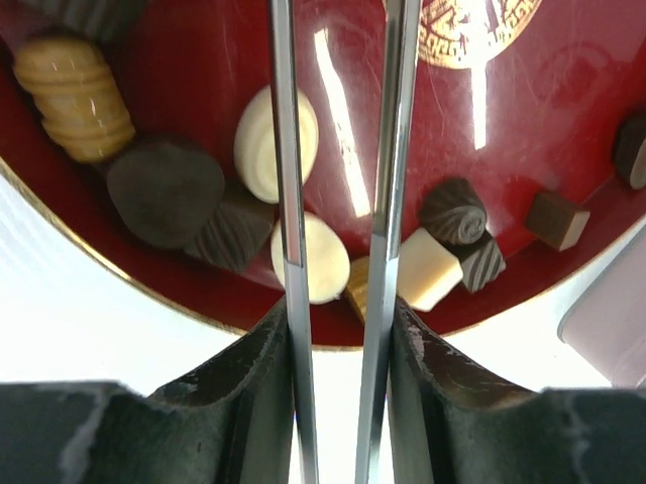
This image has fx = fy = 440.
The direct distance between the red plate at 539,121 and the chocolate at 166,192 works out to 155 mm.
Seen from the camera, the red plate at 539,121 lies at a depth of 184 mm.
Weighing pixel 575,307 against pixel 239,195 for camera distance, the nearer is pixel 239,195.
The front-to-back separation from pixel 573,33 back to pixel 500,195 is 30 mm.
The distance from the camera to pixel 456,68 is 160 mm.
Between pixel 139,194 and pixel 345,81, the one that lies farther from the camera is pixel 345,81.
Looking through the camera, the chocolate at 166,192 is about 130 mm away.
